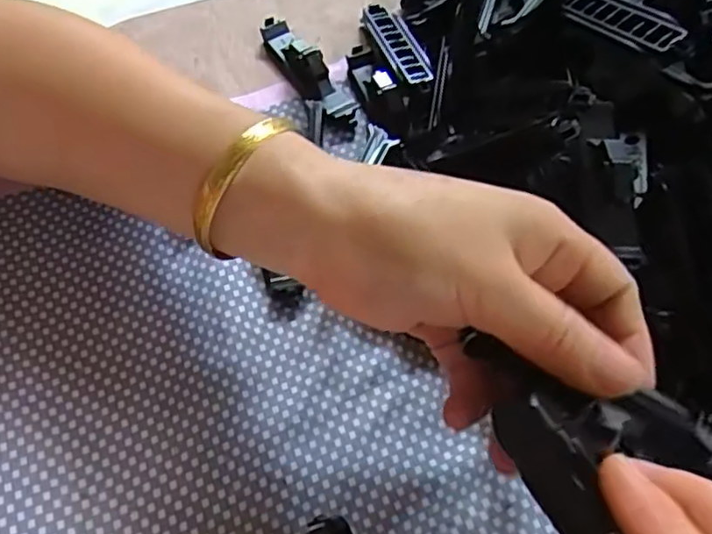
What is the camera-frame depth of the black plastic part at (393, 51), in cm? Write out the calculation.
Opposite edges: (369, 5), (426, 86)
Physical size across the line of sight ≈ 5.4 cm
Apparent size = √((426 - 369)² + (86 - 5)²) = 99 px
Focal length ≈ 660 px
Distance from the camera = focal length · physical size / apparent size = 660 · 5.4 / 99 = 36.0 cm
